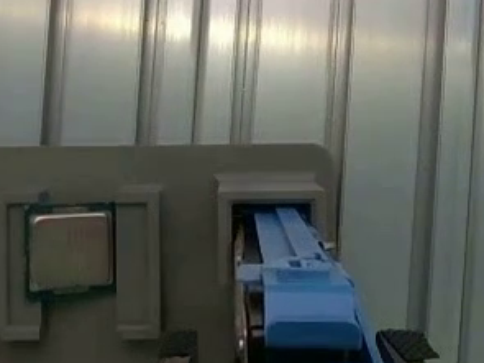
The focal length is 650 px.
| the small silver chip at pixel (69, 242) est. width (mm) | 32 |
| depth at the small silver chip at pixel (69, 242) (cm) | 25.6 |
